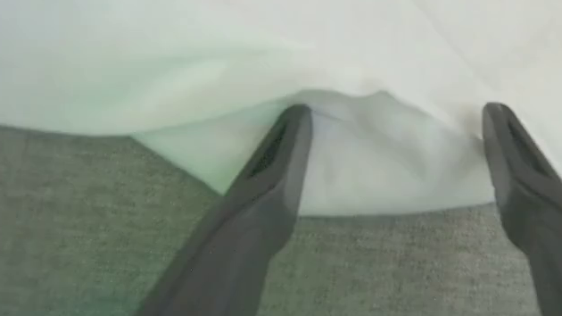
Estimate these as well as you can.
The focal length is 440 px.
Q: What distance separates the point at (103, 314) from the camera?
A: 3.9 inches
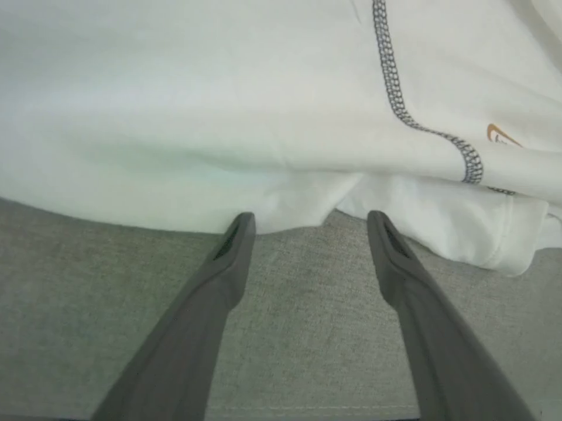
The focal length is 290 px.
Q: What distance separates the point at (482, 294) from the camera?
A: 6.1 inches
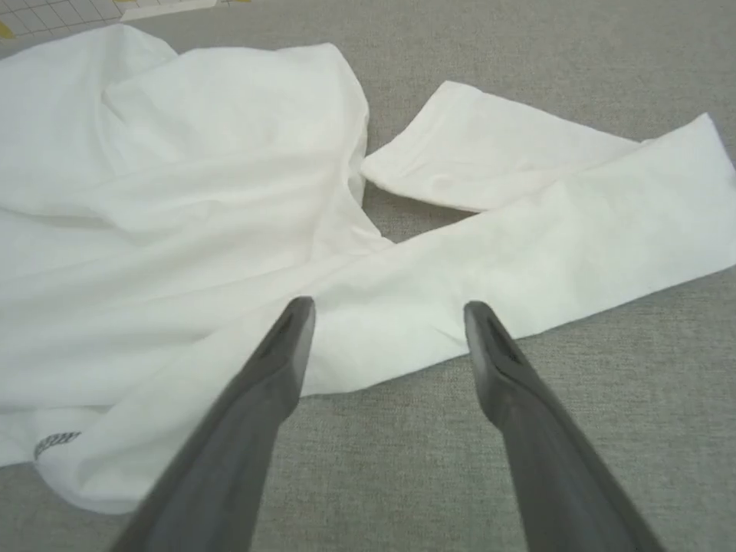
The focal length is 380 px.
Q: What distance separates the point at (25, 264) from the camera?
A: 8.2 inches
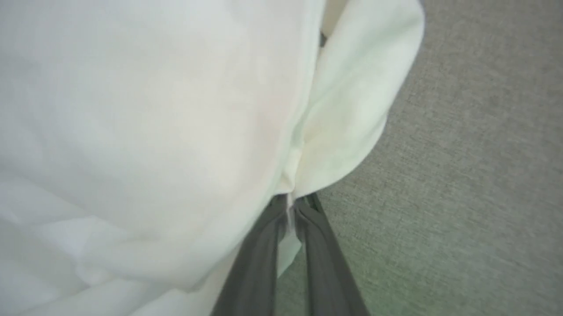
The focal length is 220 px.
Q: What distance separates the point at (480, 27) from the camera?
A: 4.0 inches
